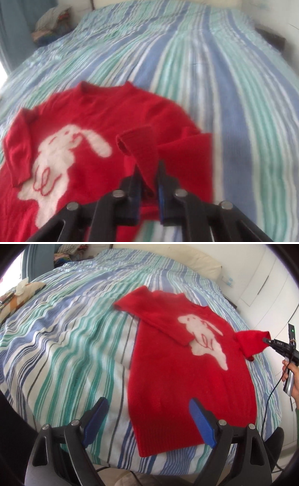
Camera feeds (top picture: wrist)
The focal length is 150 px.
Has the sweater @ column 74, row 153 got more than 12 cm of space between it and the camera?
Yes
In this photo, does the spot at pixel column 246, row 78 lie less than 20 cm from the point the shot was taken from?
No
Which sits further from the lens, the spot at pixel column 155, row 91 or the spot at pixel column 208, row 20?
The spot at pixel column 208, row 20
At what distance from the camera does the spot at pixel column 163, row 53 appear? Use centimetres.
About 41.7 cm
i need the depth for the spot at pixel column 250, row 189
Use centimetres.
About 15.7 cm
